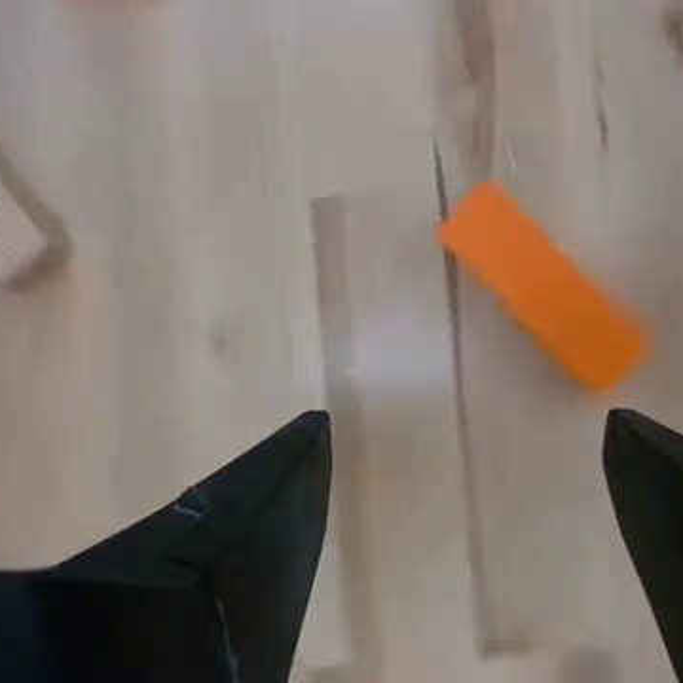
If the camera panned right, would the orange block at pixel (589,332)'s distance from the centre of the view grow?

no

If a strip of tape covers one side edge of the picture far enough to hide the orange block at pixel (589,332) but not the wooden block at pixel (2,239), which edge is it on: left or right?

right

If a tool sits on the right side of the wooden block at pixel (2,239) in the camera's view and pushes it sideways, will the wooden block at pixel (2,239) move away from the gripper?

yes

